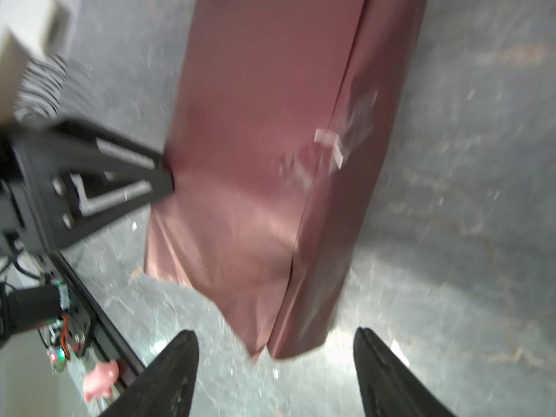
Compared to the tape strip @ <329, 142>, how much farther from the lens is the point at <146, 202> (millimeters)? Just the number.
57

Compared to the point at <11, 196>, how much farther from the lens is the point at <247, 366> (millimeters)? Just the number.
91

what is distance of the point at <164, 184> to the camera
Give it in millimeters. Just the number.
170

For the log: distance between the tape strip @ <329, 142> and the point at <11, 196> (millimeters)? Just the number.
178

How far does the camera sit from the point at <42, 18> (millimeters)? Just the number.
128

How far is the point at <260, 22> from me, looking through this camera (millimeters)? Just the number.
136

please estimate depth for the point at <220, 46>
Give it in millimeters. Just the number.
155

Determine the distance from the point at <146, 202> to the point at <247, 366>. Give it in millimeters. Just the number.
166

